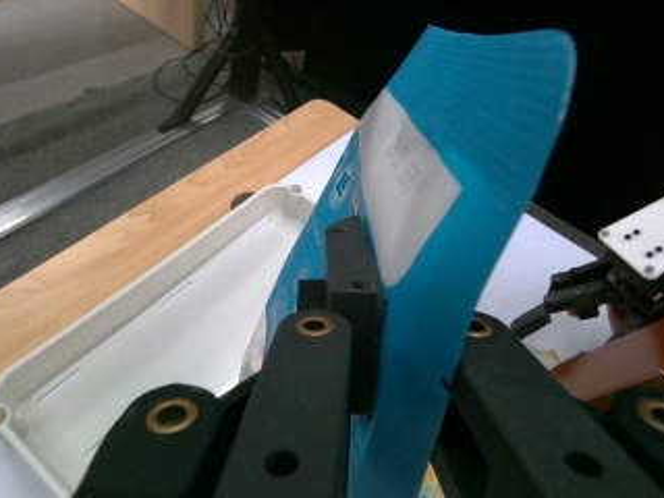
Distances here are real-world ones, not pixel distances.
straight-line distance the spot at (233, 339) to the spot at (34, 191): 115cm
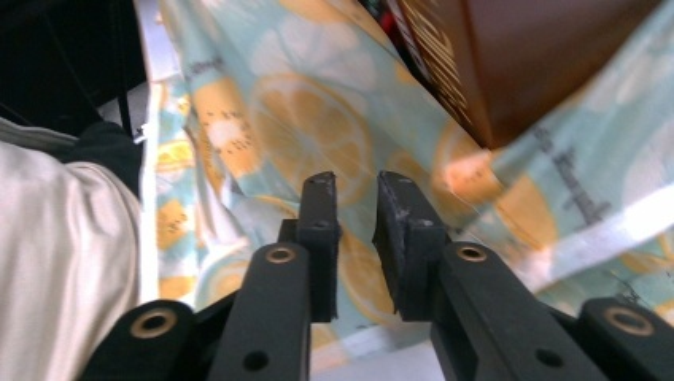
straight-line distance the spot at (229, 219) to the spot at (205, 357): 11cm
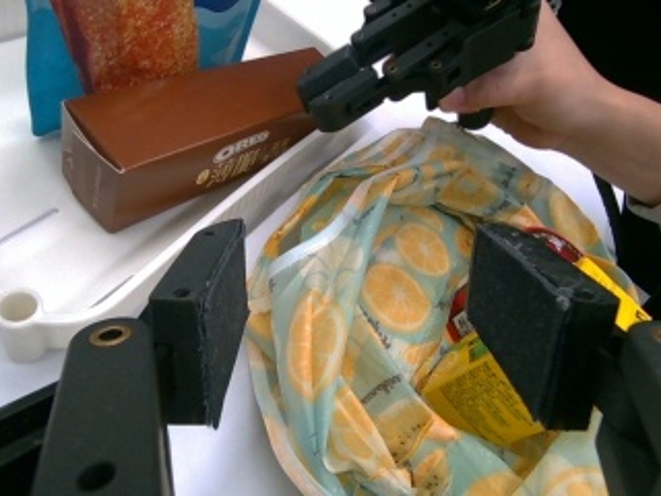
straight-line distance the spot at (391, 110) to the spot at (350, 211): 24cm
